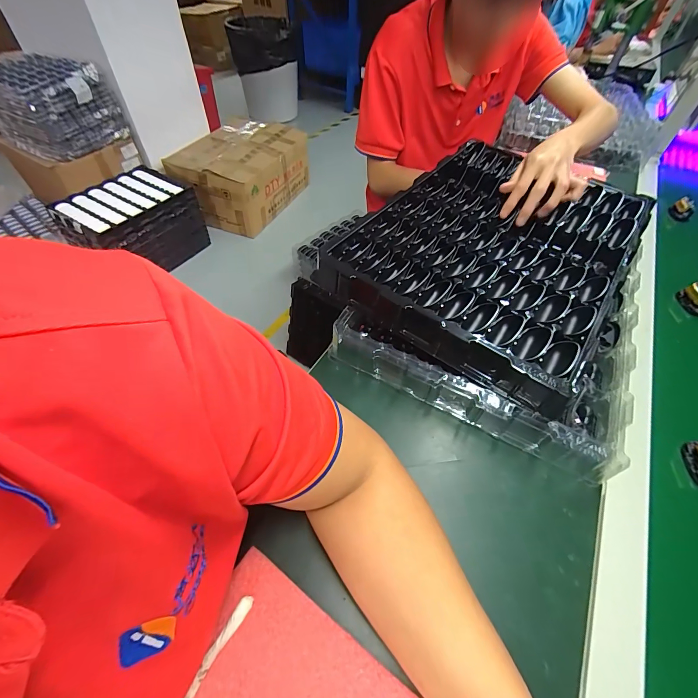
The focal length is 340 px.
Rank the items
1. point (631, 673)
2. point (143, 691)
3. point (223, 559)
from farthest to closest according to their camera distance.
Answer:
1. point (631, 673)
2. point (223, 559)
3. point (143, 691)

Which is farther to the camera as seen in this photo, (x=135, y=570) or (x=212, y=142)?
(x=212, y=142)

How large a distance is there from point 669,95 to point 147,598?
178.1cm

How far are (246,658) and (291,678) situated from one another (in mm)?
37

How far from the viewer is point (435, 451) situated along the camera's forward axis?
0.382 m

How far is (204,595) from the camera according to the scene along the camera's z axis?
0.675 ft

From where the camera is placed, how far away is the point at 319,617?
0.282 metres

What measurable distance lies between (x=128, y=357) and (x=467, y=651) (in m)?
0.272

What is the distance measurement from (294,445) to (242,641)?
18.2cm

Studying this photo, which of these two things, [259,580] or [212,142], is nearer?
[259,580]

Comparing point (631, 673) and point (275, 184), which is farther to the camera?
point (275, 184)

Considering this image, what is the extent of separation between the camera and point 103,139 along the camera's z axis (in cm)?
156.8

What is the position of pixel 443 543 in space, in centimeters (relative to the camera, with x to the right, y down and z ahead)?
(7.5, 15.3, 27.1)

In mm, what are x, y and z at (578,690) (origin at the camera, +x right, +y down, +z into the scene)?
(175, 259, 262)

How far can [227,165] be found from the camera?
5.395ft

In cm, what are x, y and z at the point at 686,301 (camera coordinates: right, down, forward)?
(54.2, -7.7, 53.2)

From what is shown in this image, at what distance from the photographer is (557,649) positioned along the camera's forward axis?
0.279m

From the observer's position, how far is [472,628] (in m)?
0.237

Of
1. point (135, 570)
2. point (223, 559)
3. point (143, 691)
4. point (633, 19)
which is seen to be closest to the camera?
point (135, 570)

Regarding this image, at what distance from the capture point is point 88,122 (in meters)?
1.472

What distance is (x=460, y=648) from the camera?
0.227 m

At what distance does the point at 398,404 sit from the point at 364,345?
0.276ft

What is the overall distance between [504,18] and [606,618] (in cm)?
83.8
